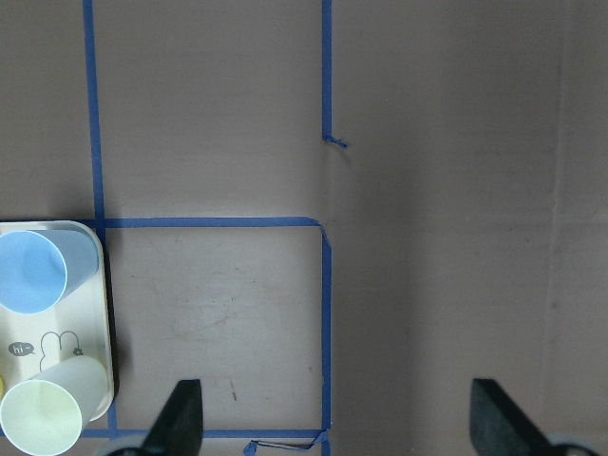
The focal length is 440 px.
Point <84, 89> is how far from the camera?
450 mm

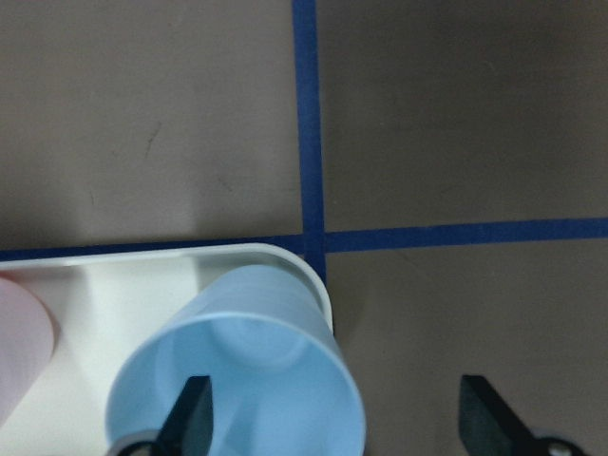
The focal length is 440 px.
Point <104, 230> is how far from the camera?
202 mm

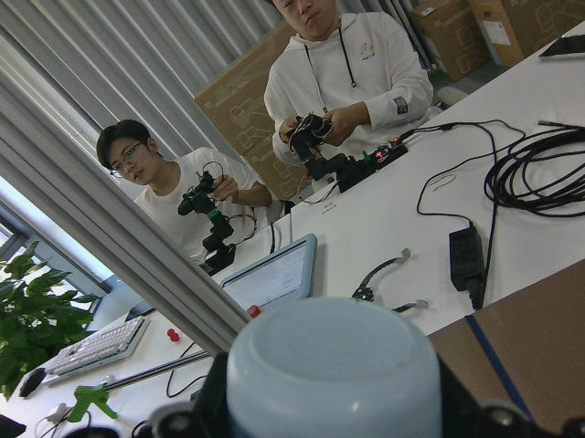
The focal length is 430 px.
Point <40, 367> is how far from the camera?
1454 mm

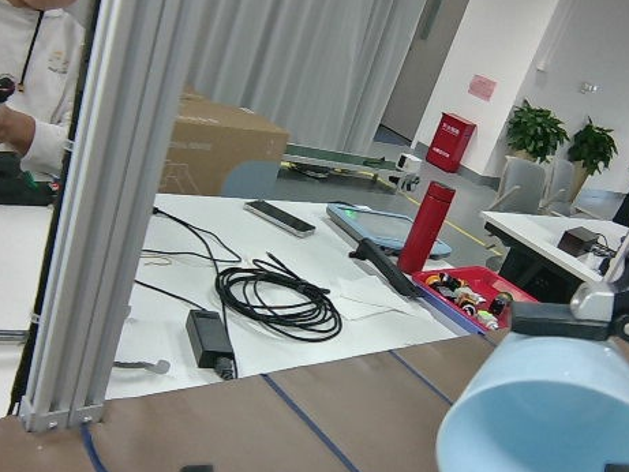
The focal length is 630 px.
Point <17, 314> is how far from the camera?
859 mm

